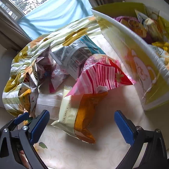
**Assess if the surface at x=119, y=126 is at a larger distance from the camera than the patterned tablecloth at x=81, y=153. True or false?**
false

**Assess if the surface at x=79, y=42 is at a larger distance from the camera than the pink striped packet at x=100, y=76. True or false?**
true

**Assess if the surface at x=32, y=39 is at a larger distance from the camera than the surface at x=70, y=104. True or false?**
true

